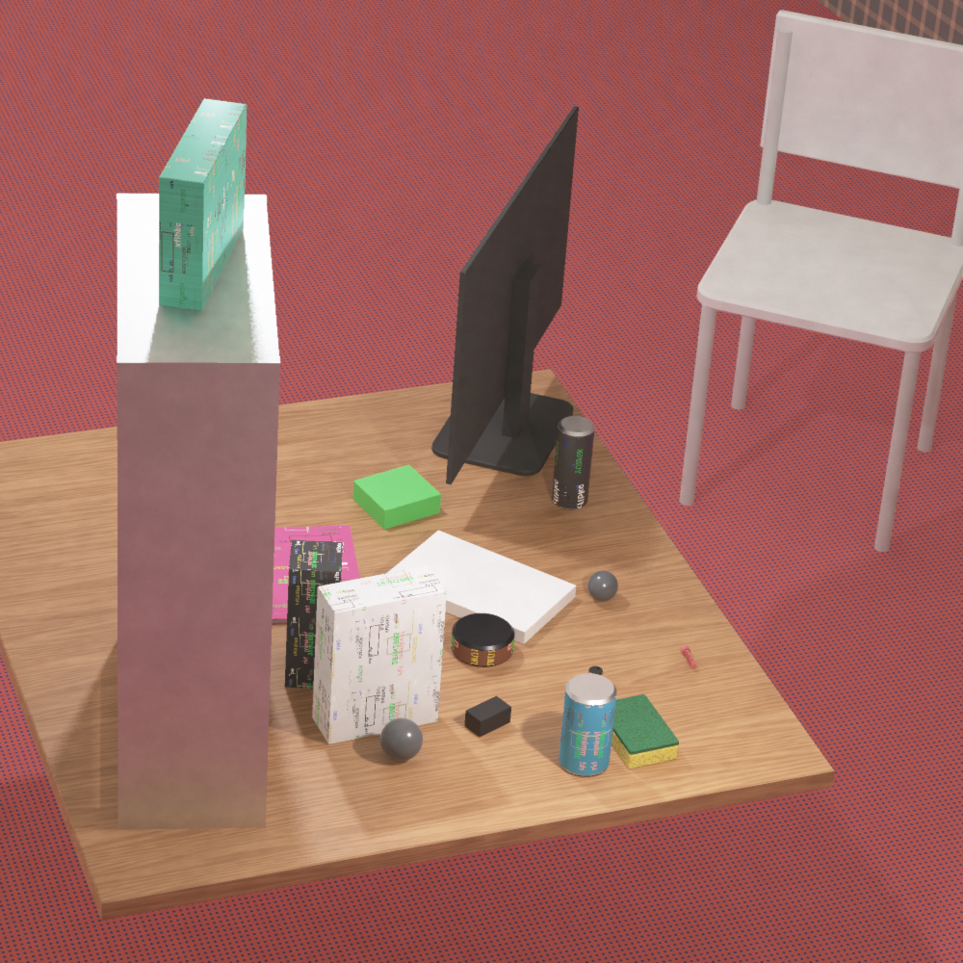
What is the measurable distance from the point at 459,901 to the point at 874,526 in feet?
4.52

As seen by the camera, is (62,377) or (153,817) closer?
(153,817)

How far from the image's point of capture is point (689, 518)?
585.2 cm

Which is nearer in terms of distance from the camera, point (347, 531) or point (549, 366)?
point (347, 531)

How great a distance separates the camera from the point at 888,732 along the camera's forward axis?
5.33m

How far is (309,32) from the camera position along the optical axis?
24.773 feet

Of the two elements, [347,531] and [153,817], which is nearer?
[153,817]

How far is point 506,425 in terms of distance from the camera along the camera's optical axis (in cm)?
465.8

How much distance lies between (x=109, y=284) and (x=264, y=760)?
9.146 feet

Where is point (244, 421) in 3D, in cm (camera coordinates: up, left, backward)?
(6.9, 27.1, -355.1)

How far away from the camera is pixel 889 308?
5.64 metres

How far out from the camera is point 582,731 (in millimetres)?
3963

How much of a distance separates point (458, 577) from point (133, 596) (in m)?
0.76

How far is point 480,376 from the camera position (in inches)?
175.48

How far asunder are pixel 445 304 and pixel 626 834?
1731mm

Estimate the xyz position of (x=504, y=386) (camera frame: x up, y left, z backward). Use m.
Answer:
(0.141, -0.034, -4.620)

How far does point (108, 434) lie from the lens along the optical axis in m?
4.62
